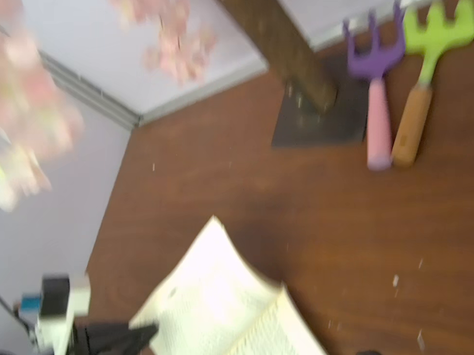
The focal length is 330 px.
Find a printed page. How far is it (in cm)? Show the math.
Pixel: (212, 297)
Endpoints: (165, 280), (234, 343)
Span in the image = √((234 - 165)² + (343 - 280)²) = 93 px
Physical span ≈ 11.4 cm
Distance from the camera = focal length × physical span / span in the image = 330 × 11.4 / 93 = 40.5 cm
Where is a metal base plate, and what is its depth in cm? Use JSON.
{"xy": [303, 127], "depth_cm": 48.0}
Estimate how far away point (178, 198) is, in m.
0.62
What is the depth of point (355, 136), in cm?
41.6
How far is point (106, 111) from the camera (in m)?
0.84
